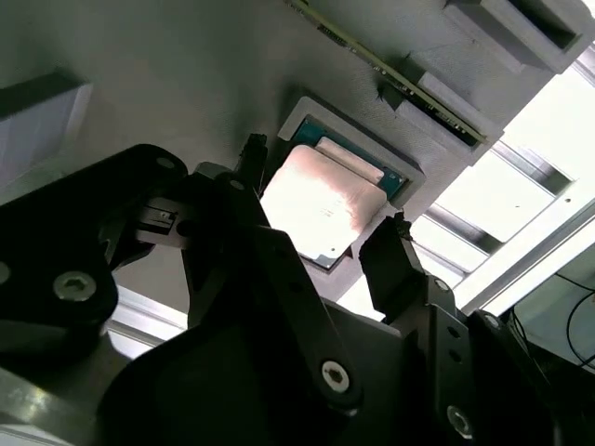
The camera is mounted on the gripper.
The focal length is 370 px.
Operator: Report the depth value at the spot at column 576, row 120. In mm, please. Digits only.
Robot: 148
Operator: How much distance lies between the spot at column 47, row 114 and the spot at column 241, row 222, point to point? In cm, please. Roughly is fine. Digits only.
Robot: 8
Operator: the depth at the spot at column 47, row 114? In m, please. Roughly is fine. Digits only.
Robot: 0.12
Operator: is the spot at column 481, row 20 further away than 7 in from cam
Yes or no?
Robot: no
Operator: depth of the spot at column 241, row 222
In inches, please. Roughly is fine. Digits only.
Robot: 4
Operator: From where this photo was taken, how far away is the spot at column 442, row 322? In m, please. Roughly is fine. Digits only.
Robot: 0.09
